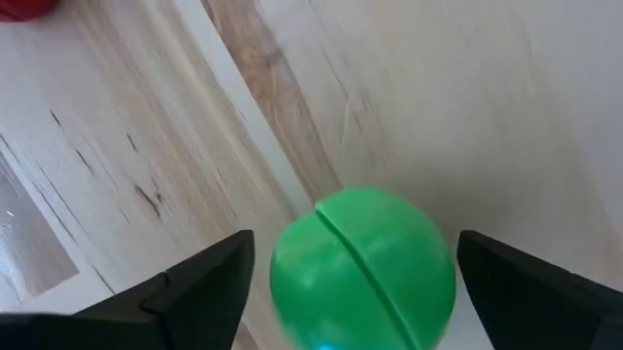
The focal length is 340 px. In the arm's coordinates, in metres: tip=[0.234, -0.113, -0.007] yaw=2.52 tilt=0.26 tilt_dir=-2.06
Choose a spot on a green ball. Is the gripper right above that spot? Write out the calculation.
Green ball: at (361, 280)
Spot straight below the gripper: (364, 247)
Offset right in the picture ≈ -0.002 m
Offset up in the picture ≈ 0.000 m
Picture right, in the arm's axes = (cos(yaw), sin(yaw)) = (cos(2.52), sin(2.52)) = (-0.813, 0.582)
Picture up, in the arm's axes = (-sin(yaw), cos(yaw)) = (-0.582, -0.813)
Move = offset right × picture right + offset up × picture up = -0.002 × (-0.813, 0.582) + 0.000 × (-0.582, -0.813) = (0.002, -0.001) m
New position = tip + move = (0.234, -0.113) + (0.002, -0.001) = (0.236, -0.114) m
Length of the move = √(0.002² + (-0.001)²) = 0.002 m
Lined up (within 0.02 m)? 0.002 < 0.02, so yes
